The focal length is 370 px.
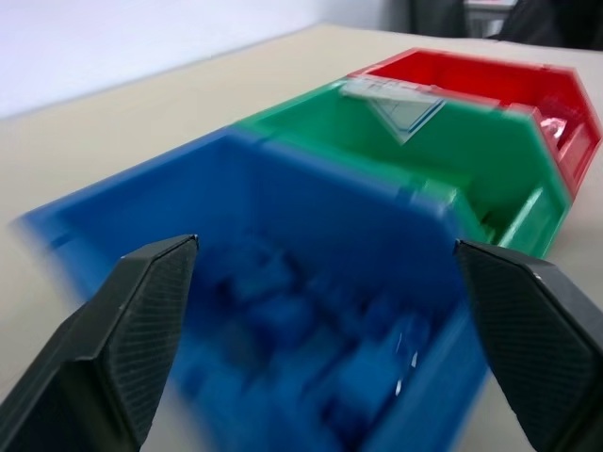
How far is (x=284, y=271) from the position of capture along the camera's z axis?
8.42 inches

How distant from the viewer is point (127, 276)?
0.233ft

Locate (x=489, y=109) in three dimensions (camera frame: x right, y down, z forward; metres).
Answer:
(0.119, -0.075, 0.234)

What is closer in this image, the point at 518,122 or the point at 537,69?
the point at 518,122

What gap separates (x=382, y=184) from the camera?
0.536ft

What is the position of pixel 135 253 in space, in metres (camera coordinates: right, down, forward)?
(-0.036, 0.006, 0.081)

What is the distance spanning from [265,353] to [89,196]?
10.8 centimetres

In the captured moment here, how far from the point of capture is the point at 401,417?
10.8 centimetres

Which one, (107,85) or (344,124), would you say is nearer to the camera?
(344,124)

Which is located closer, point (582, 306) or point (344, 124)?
point (582, 306)

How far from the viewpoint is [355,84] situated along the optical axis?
0.270 m

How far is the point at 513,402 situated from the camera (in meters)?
0.075

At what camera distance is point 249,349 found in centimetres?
17.9

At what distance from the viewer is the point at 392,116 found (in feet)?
0.881

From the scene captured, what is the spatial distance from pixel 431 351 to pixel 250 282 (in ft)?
0.360

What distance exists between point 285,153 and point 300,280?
7.0 centimetres
